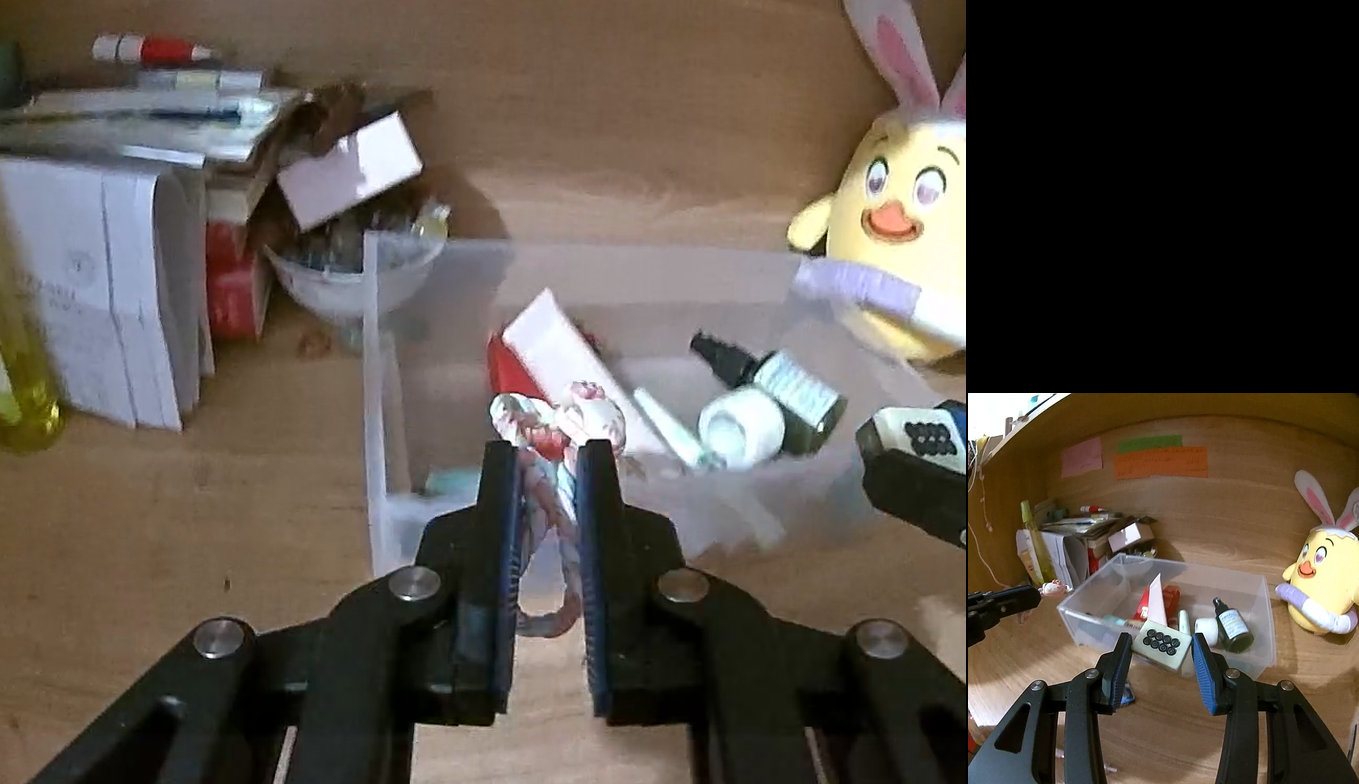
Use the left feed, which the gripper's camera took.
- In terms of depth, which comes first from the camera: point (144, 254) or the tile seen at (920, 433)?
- The tile seen at (920, 433).
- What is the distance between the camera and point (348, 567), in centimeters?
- 25.6 centimeters.
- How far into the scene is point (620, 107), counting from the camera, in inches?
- 15.0 inches.
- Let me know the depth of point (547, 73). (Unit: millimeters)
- 359 millimeters.
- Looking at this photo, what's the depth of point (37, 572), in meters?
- 0.223 meters.
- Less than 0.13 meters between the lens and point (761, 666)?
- Yes.
